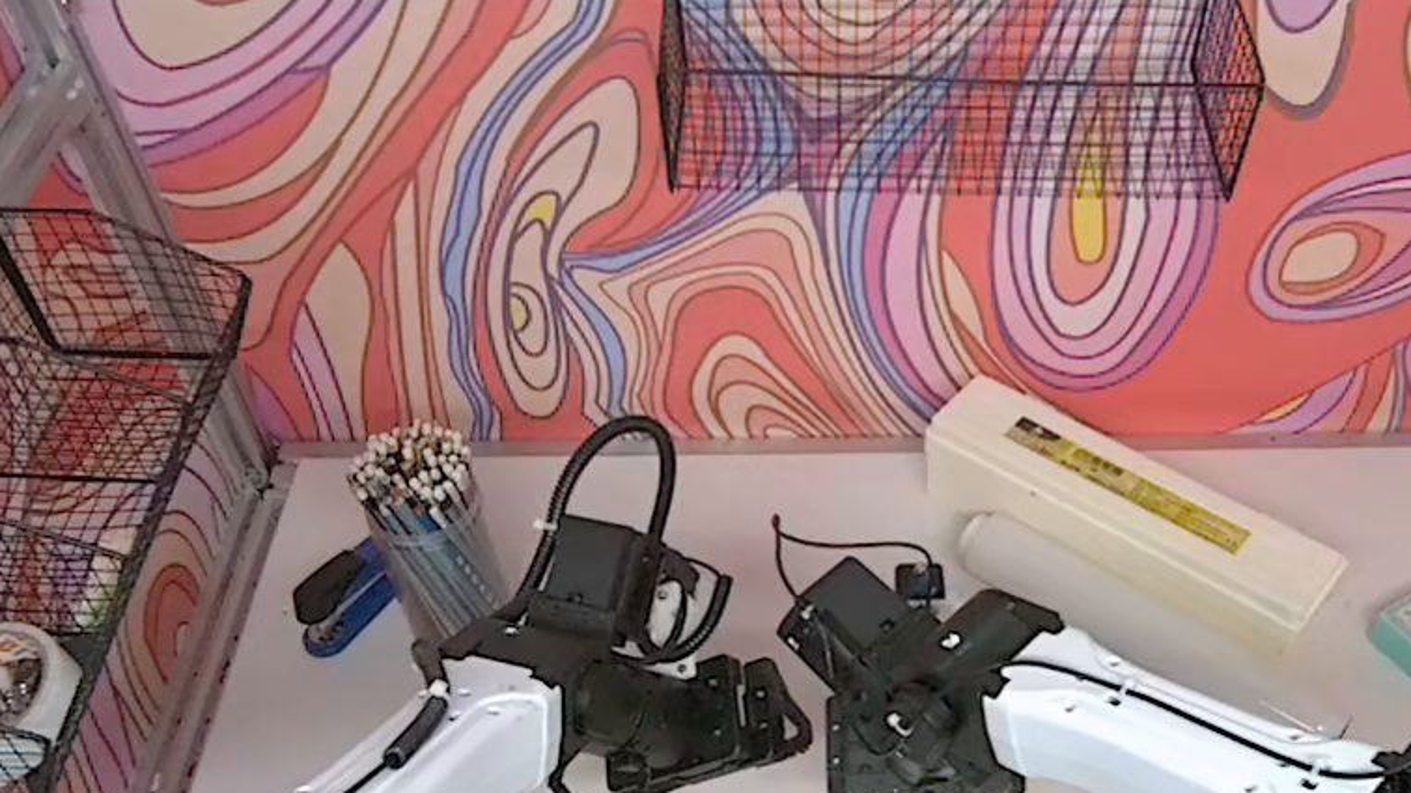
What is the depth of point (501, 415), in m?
1.24
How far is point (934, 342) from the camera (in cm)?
118.7
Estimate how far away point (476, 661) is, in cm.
65.6
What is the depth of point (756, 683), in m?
0.84
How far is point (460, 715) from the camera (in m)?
0.61
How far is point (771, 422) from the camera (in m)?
1.25
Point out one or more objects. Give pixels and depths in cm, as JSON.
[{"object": "blue stapler", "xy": [335, 594], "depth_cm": 106.4}]
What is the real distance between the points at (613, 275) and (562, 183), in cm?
9.0
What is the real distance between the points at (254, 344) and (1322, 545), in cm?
90.1
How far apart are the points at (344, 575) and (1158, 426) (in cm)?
71.2
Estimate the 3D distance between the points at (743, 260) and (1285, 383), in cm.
49.5
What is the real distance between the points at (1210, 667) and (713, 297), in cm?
50.4
